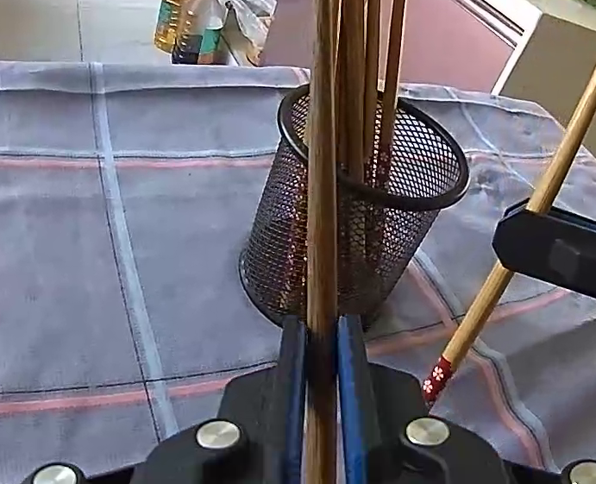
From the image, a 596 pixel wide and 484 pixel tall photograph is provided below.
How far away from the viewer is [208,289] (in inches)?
10.27

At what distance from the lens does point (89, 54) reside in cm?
168.1

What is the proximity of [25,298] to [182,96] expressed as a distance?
19.2 cm

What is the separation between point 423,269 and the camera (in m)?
0.311

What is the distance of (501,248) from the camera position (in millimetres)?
147

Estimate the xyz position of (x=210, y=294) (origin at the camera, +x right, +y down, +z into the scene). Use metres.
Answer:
(-0.043, 0.026, 0.258)

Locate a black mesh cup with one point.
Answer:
(357, 224)

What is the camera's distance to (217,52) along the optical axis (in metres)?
1.774

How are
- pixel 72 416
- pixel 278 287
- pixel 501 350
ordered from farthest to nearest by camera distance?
pixel 501 350 → pixel 278 287 → pixel 72 416

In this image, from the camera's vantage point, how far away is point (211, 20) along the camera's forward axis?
166.3 centimetres

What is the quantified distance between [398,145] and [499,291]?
12.3cm

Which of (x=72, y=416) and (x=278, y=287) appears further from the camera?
(x=278, y=287)

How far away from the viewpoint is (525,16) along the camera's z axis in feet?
2.182

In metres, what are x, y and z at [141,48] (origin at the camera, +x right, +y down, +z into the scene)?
(-0.579, -0.697, 1.798)

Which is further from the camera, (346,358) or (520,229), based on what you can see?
(520,229)

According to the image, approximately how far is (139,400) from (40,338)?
0.169 ft

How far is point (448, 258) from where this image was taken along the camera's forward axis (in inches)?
12.78

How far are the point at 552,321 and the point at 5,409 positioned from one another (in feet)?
0.988
